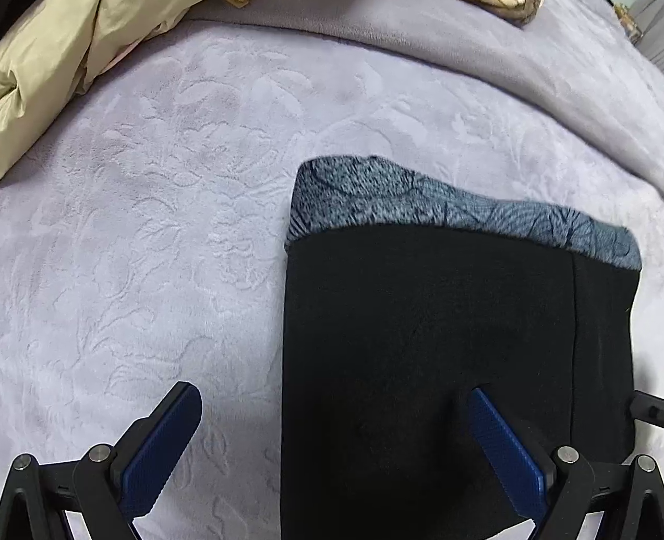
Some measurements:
Q: Does the surface at (99, 284) appear deeper in the image than the point at (434, 326)?
A: yep
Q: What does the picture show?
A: A folded-looking black cloth item with a grey patterned band lies on a pale quilted surface, with black and blue gripper fingers in front of it.
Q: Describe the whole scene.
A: A black piece of fabric with a grey patterned band along its top lies on a pale lavender-grey quilted surface. Black gripper fingers with blue pads reach in from the bottom, and part of another gripper shows at the right edge. Some shiny cream-yellow fabric is bunched in the top left corner.
Q: Work out how far the lavender bed at (121, 228) is from the camera's viewpoint. In mm, please. Number only.
A: 181
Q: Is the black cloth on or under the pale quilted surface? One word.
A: On
Q: the depth at the surface at (245, 180)? In mm, please. Number only.
A: 200
Q: Work out whether the surface at (483, 171) or the surface at (447, 467) is the more distant one.
A: surface at (483, 171)
